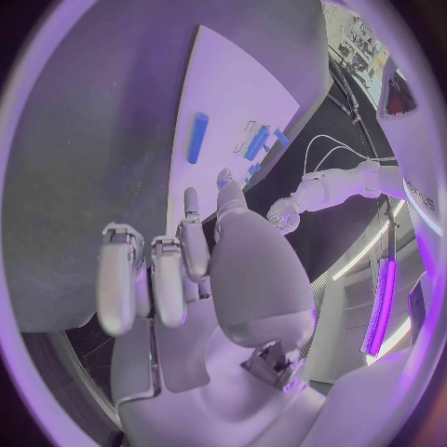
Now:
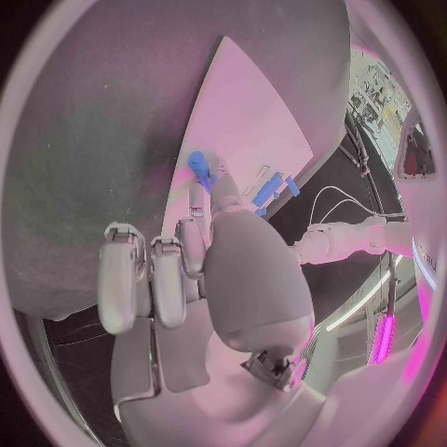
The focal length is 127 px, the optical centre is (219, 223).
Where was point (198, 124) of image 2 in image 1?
[190, 98]
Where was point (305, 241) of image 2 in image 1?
[301, 190]
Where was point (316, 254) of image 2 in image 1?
[312, 201]
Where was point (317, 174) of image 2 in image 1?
[307, 125]
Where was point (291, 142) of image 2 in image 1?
[273, 96]
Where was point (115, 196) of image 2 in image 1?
[128, 173]
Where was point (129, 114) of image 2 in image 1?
[136, 102]
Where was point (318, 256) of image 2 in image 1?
[315, 203]
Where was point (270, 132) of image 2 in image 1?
[251, 92]
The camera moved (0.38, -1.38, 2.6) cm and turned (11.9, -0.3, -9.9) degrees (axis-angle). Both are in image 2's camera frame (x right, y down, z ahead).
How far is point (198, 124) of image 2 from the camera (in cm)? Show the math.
Same point in image 1: (190, 98)
Lens distortion: too large to triangulate
Estimated depth: about 8.1 cm
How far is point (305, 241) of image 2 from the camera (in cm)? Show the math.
Same point in image 1: (301, 190)
Lens distortion: too large to triangulate
Estimated depth: about 35.1 cm
